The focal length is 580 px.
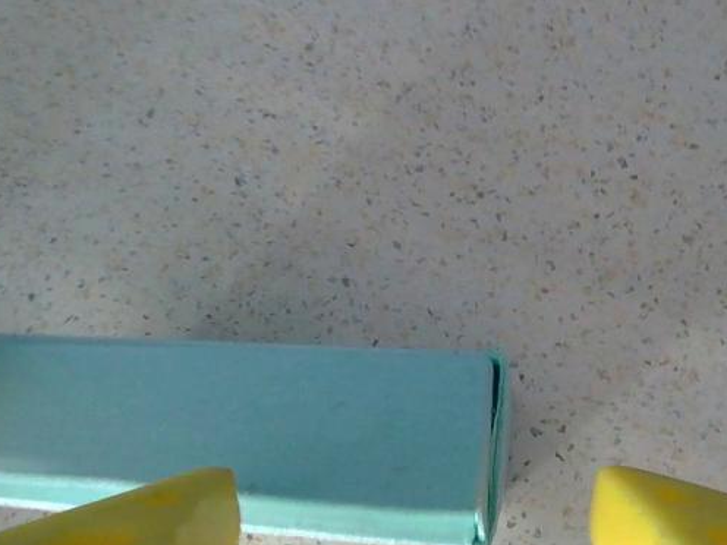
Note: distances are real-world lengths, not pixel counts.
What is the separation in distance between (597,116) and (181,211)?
190 mm

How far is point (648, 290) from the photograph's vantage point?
0.698ft

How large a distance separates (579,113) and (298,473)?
191mm

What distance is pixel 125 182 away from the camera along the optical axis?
28.6cm

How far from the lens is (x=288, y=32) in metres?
0.28

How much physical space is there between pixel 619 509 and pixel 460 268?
0.16 m

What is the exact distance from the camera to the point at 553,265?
8.82 inches

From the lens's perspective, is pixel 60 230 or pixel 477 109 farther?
pixel 60 230

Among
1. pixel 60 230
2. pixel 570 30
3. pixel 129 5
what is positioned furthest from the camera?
pixel 129 5

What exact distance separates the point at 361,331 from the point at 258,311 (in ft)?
0.15

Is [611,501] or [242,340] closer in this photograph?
[611,501]

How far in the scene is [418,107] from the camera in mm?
256

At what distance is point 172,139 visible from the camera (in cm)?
28.5

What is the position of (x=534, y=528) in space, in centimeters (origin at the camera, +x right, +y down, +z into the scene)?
(6.2, 9.3, 20.3)

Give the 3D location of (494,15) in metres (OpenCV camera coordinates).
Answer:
(0.060, -0.117, 0.258)

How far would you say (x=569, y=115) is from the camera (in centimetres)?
23.8

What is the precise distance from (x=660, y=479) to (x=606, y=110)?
191mm

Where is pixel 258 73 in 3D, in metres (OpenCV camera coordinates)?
(-0.050, -0.096, 0.282)

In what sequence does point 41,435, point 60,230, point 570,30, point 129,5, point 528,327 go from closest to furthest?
1. point 41,435
2. point 528,327
3. point 570,30
4. point 60,230
5. point 129,5

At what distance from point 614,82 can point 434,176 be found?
8.6 centimetres

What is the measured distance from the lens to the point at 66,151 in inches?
11.80

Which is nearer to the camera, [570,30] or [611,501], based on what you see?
[611,501]

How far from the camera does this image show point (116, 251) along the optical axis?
0.28m
